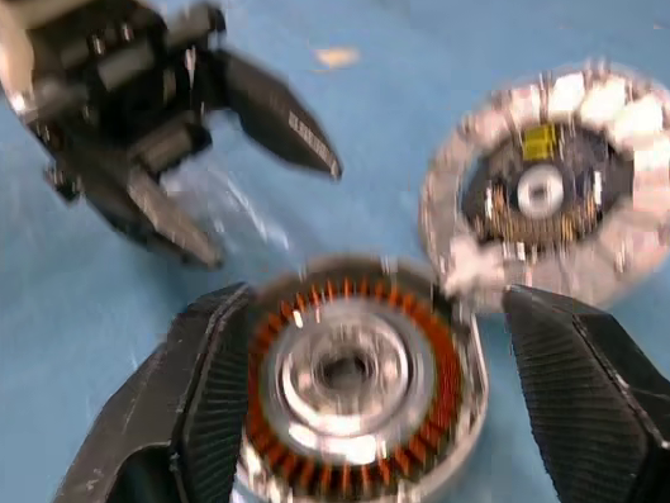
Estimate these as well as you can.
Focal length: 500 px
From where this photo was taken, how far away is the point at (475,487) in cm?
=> 17.2 cm
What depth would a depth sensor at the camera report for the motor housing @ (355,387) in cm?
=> 16.5 cm
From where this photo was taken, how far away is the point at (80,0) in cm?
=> 16.1 cm
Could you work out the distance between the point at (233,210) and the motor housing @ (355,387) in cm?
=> 15.1 cm
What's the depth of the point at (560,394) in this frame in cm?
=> 8.3 cm
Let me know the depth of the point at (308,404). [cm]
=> 16.2 cm
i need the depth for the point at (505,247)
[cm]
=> 17.2 cm
